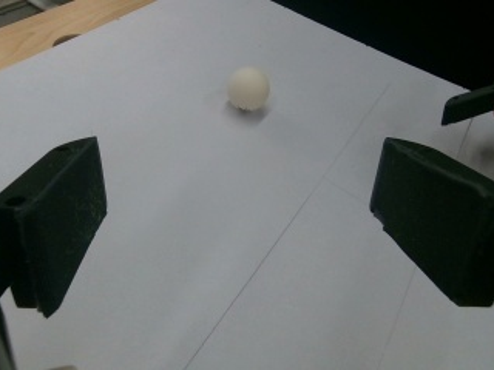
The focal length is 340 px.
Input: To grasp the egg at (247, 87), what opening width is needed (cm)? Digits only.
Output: 3.8
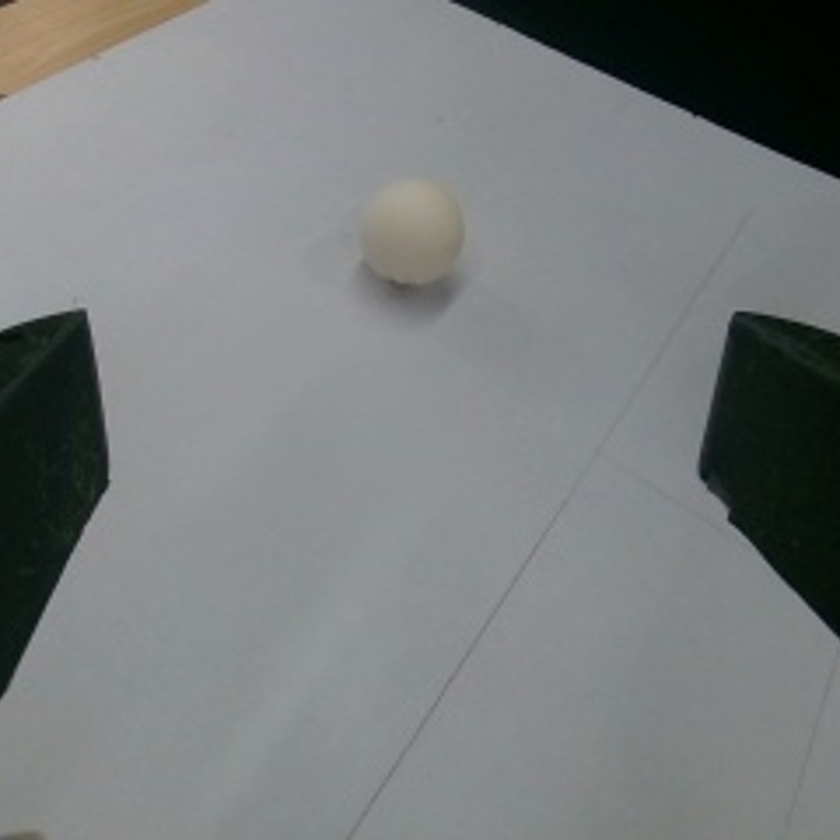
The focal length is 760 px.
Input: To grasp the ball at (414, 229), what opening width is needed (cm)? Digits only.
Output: 3.9
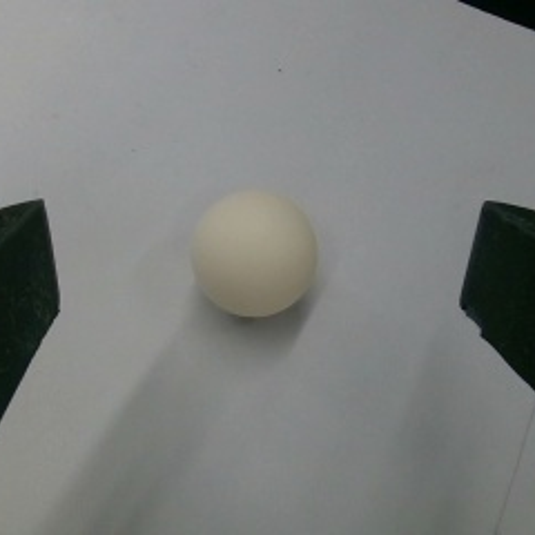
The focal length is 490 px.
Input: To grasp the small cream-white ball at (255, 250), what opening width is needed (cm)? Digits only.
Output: 3.8
